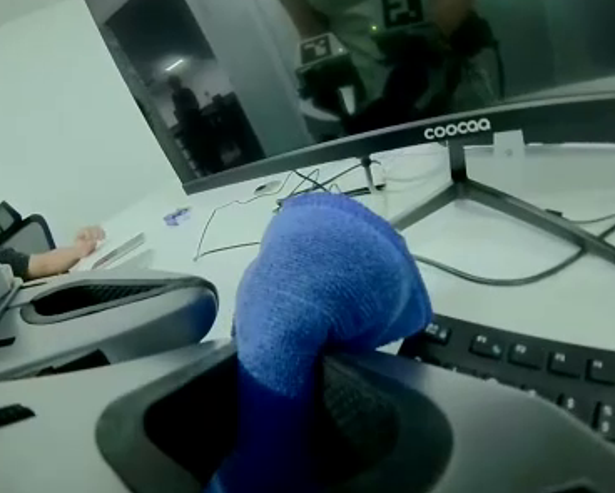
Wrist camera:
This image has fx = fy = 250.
1. From this vantage point, how far off is the surface at (157, 59)? Tell me briefly.
Approximately 18.4 centimetres.
2. Where in the image do you see a bunched blue cloth, and how far from the camera (in centimetres)?
(325, 274), 9.5 centimetres
3. What distance separates the surface at (224, 124) from the camera? Tell me briefly.
Looks like 21.5 centimetres.
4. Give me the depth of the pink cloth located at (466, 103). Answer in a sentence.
This image doesn't seem to have a pink cloth in it.
